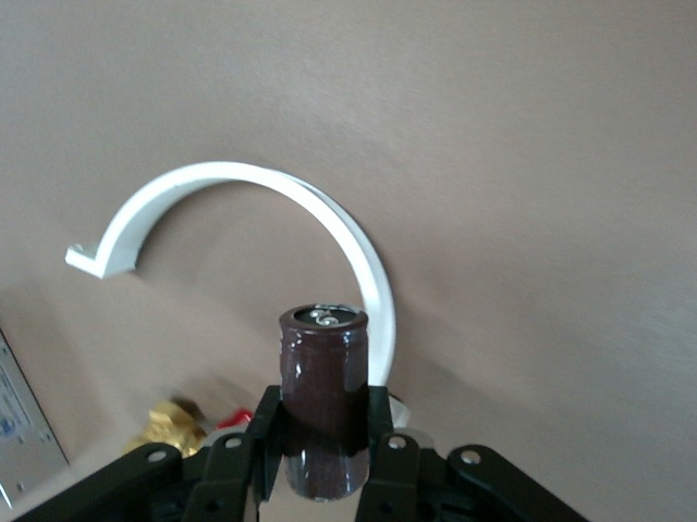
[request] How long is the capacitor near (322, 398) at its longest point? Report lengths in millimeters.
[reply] 66 millimeters
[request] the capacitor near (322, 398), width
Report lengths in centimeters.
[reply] 2.9 centimeters
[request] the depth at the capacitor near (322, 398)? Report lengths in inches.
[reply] 5.3 inches
